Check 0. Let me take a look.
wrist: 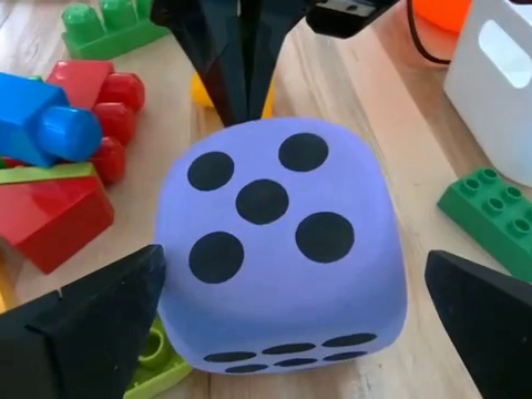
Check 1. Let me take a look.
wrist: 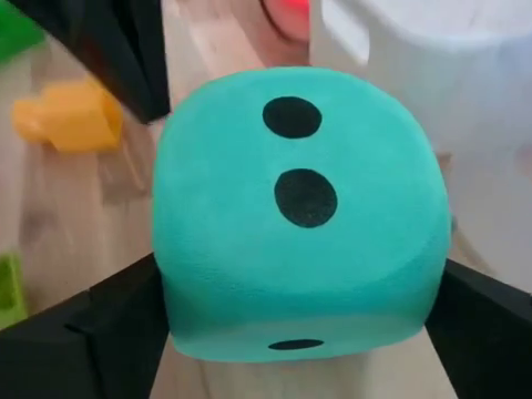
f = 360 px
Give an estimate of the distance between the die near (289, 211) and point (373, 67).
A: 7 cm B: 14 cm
B: 14 cm
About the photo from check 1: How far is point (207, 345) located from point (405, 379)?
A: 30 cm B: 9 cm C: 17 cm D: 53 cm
B: 9 cm
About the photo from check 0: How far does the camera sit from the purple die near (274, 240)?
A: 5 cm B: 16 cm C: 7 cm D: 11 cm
D: 11 cm
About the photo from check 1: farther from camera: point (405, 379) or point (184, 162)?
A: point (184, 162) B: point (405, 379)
B: point (405, 379)
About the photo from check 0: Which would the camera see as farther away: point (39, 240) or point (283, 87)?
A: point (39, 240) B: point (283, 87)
B: point (283, 87)
